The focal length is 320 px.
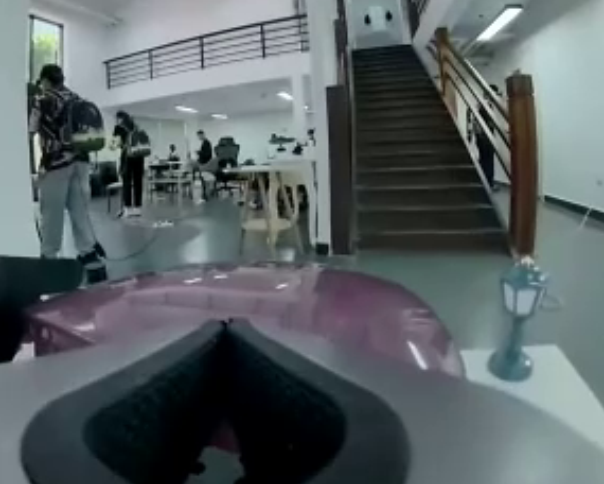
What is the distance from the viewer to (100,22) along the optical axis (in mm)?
5799

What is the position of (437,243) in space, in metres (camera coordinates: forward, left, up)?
(2.602, -1.089, -0.033)

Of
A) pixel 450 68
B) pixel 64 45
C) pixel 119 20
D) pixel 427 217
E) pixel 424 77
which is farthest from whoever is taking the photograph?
pixel 119 20

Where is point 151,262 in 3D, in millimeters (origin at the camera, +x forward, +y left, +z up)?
(2698, 1331, -223)

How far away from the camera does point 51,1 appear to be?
13.826 ft

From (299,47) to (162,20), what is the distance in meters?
3.569

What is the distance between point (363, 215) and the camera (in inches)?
114.22

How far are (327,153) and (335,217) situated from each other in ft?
1.629

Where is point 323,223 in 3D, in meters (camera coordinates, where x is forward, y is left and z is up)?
(2.569, -0.168, 0.139)

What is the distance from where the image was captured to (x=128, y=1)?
584.5 cm

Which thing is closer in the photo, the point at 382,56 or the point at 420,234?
the point at 420,234

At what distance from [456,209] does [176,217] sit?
11.380 ft

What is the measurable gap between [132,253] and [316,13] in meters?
2.770

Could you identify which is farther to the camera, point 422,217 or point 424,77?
point 424,77

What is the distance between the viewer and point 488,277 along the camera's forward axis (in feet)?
6.845

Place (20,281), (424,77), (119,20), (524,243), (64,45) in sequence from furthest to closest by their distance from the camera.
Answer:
(119,20), (64,45), (424,77), (524,243), (20,281)

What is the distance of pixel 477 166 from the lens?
9.739 feet

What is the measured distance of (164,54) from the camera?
6.185 m

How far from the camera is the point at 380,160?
3396mm

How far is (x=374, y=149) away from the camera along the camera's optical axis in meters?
3.531

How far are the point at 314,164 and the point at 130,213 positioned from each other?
127.38 inches

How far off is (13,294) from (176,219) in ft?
14.010

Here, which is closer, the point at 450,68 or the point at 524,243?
the point at 524,243
